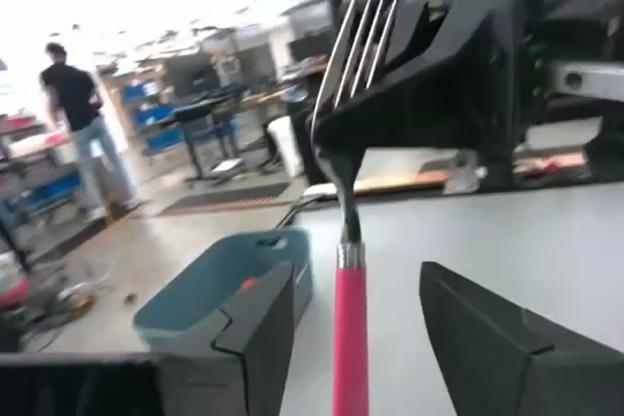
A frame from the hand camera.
**Work out how far the gripper fingertips are from the pink-handled silver fork at 349,250. (in inches) Leave out the unit.**
1.4

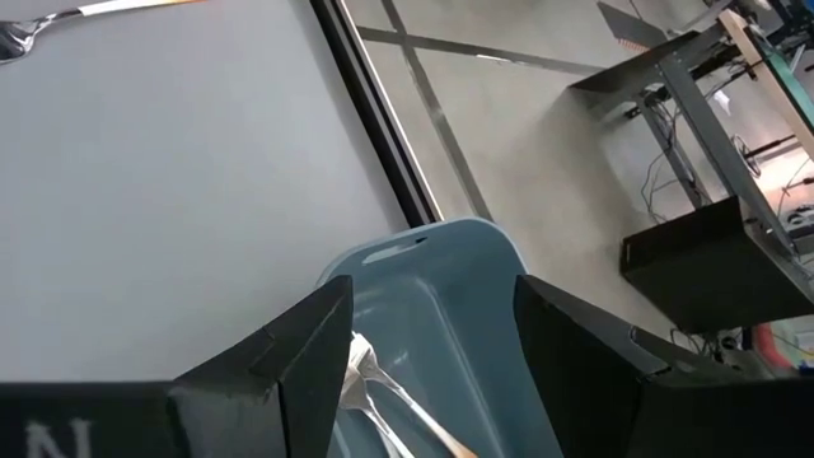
**Work out how far the gripper fingertips are from the silver fork at 360,360. (in inches) Leave out the unit.**
5.9

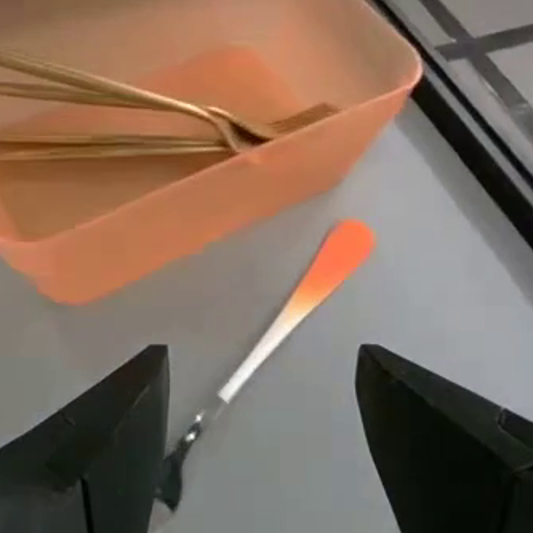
**Work out how far the gripper fingertips are from the orange handle at 277,327. (in inches) Leave out the unit.**
4.2

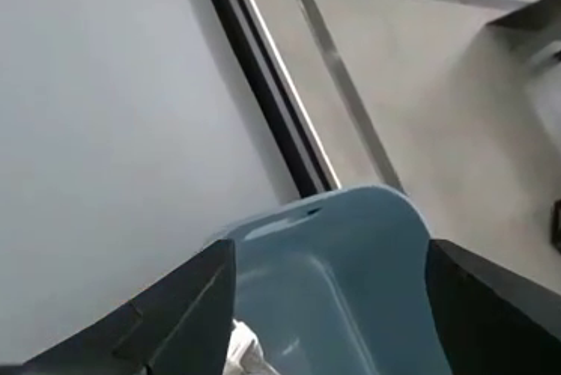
**Work out how far the gripper fingertips are from the silver fork at 254,368. (in inches) Leave out the unit.**
6.3

